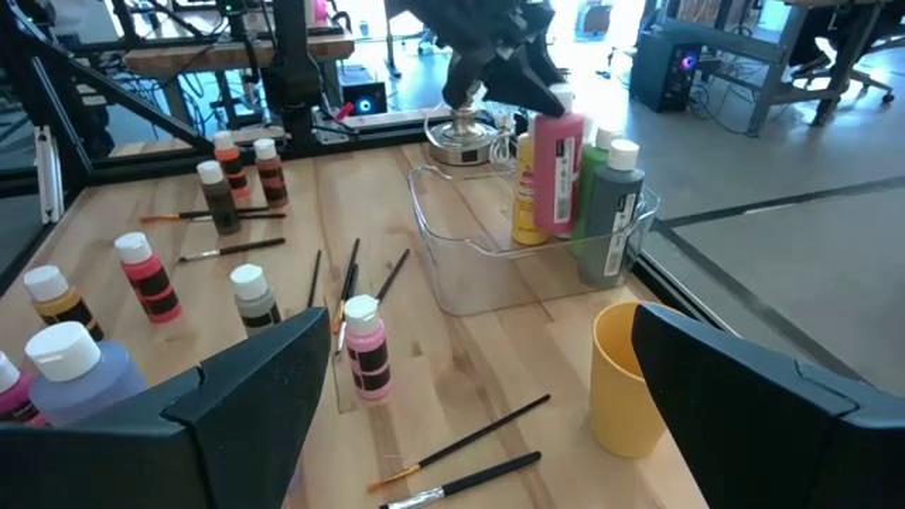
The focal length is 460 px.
the white cap located at (61, 348) alignment move from the gripper's centerline:
22 centimeters to the left, then 8 centimeters down
the green paint bottle located at (596, 153) range from camera:
49 centimeters
the orange cup located at (627, 422) camera range:
33 centimeters
side shift to align with the green paint bottle located at (596, 153):
15 centimeters to the right
